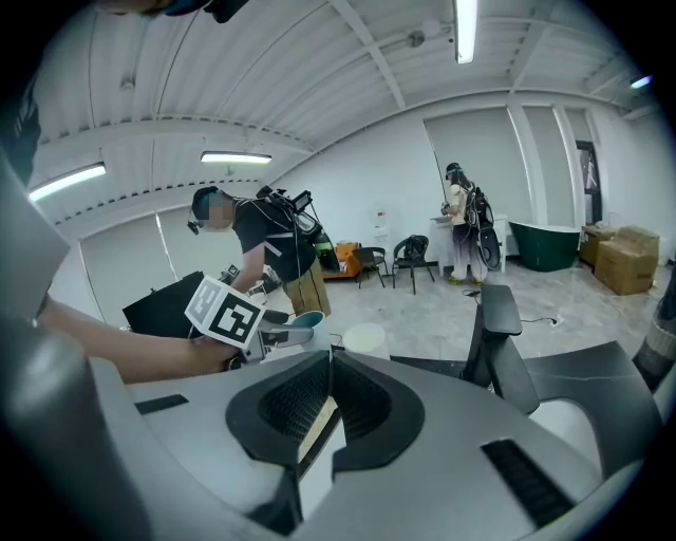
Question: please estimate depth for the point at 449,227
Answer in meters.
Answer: That's 1.816 m.

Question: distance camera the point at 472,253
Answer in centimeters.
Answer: Approximately 153.0 cm.

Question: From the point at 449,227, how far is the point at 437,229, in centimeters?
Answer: 15.7 cm or so.

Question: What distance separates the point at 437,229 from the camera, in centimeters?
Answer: The depth is 190.7 cm.

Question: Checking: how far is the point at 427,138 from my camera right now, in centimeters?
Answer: The point at 427,138 sits about 181.1 cm away.

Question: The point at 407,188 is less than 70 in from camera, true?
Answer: no

